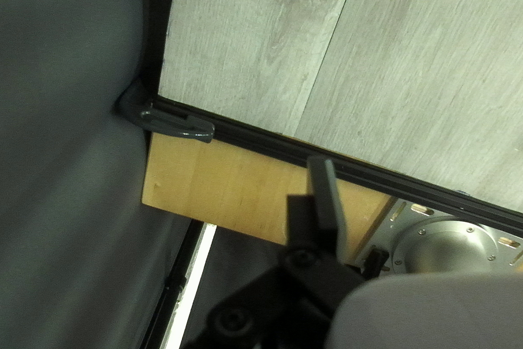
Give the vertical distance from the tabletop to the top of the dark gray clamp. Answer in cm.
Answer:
The top of the dark gray clamp is 4.1 cm above the tabletop.
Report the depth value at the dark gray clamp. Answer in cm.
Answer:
From the viewpoint of this photo, the dark gray clamp is 45.9 cm away.
